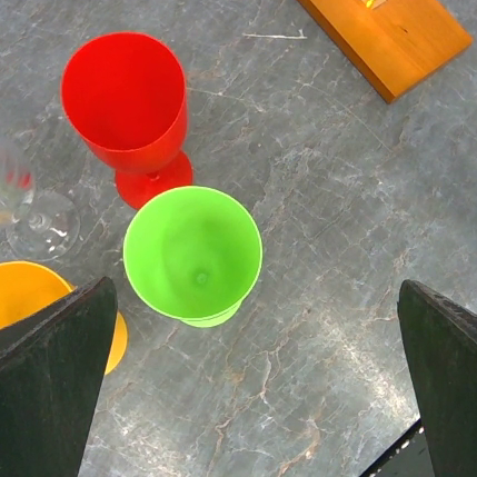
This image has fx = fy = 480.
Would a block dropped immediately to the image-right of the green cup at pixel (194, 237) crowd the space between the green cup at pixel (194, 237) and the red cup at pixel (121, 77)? no
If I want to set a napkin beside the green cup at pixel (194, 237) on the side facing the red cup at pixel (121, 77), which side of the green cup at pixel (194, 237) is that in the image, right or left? left
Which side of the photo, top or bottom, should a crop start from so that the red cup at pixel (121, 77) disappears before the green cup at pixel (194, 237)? top
